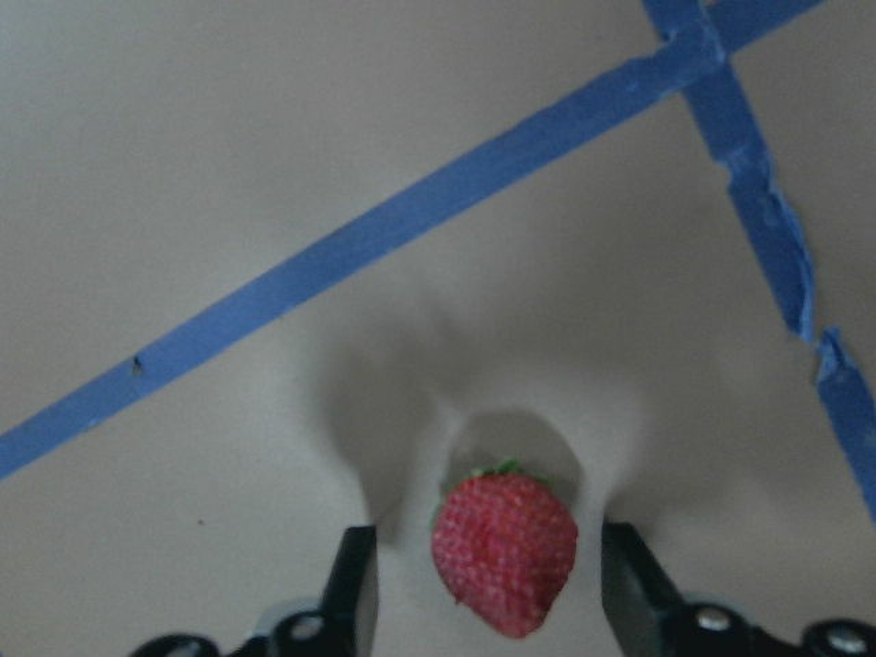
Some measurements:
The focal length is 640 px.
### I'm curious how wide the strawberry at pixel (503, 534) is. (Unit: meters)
Best guess: 0.031 m.

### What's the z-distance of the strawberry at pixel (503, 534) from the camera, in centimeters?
I'd estimate 13.9 cm.

